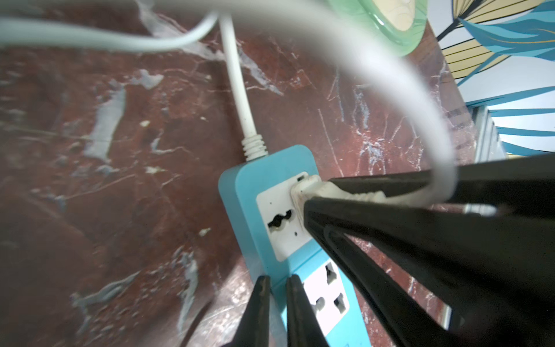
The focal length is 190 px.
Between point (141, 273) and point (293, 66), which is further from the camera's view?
point (293, 66)

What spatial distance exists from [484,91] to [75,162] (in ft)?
1.864

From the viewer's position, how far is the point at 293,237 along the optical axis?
100 mm

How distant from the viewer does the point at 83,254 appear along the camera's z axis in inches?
3.28

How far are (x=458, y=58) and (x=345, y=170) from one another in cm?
37.0

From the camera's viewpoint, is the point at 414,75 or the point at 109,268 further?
the point at 414,75

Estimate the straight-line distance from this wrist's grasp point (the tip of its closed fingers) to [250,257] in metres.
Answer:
0.017

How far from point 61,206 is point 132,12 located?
0.092 meters

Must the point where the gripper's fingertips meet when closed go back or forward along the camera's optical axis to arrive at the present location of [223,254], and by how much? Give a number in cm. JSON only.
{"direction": "forward", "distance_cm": 1.7}

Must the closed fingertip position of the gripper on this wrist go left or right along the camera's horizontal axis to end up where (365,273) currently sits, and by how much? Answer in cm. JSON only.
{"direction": "right", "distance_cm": 3.4}

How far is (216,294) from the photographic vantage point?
4.31 inches

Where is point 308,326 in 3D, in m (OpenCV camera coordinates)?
(0.010, 0.047, 0.063)

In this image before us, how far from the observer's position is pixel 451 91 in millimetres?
299

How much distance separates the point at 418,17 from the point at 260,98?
0.676 feet

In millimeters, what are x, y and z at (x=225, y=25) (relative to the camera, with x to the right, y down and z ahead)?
(-30, -80, 113)

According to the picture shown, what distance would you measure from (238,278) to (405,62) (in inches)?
11.11

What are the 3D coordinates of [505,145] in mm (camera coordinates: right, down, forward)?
(487, -56, 413)

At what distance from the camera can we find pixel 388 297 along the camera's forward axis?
0.070m

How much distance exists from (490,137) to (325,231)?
1.632 feet

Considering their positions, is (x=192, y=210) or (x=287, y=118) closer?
(x=192, y=210)

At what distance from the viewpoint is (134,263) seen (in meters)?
0.092

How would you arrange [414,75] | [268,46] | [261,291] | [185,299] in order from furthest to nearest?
[414,75], [268,46], [185,299], [261,291]

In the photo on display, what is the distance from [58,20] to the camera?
0.084 metres

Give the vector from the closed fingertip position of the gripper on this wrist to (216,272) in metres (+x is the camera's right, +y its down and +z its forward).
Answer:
(-0.034, 0.002, 0.015)

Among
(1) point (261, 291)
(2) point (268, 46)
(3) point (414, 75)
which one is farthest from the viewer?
(3) point (414, 75)

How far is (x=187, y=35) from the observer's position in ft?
0.359

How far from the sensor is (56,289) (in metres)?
0.079
